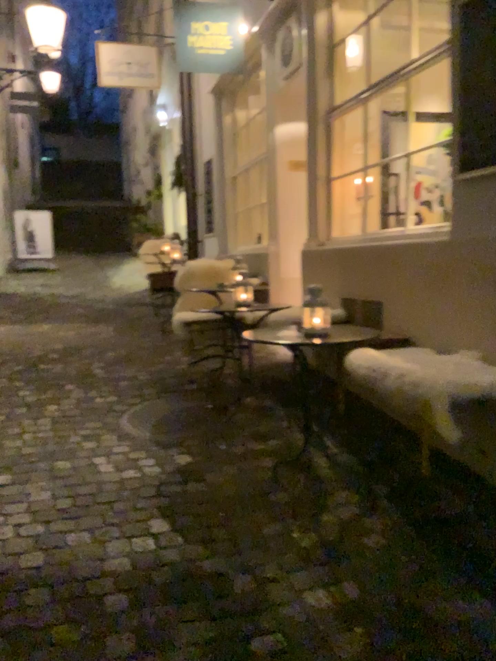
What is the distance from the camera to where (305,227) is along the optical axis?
443 cm

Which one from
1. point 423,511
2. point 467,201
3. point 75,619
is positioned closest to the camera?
point 75,619

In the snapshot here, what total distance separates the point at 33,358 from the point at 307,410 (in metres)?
2.89

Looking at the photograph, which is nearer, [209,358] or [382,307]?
[382,307]

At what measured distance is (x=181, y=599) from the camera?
1.84 meters

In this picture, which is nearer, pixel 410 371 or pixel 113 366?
pixel 410 371

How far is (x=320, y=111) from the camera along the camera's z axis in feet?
13.8

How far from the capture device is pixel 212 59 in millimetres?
4535

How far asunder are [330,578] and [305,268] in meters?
2.66

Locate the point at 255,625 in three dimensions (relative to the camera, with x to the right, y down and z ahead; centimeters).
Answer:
(3, 95, 175)

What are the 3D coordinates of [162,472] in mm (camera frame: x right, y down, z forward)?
(-415, 736, 2734)

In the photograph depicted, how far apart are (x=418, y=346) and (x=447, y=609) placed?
1.41 m

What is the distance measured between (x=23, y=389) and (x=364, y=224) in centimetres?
263

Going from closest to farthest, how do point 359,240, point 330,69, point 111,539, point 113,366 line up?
point 111,539 → point 359,240 → point 330,69 → point 113,366

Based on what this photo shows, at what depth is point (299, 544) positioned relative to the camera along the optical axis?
2.15 meters

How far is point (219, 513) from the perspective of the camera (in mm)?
2375

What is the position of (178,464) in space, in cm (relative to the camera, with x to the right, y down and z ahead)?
(-35, 72, 283)

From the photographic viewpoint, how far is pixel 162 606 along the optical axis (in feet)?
5.92

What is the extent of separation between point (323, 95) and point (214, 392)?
2.37 m

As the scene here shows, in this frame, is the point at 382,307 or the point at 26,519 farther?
the point at 382,307

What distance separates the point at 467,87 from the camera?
2.42 m

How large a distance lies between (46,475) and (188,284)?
2174mm

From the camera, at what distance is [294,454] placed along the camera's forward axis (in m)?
2.88
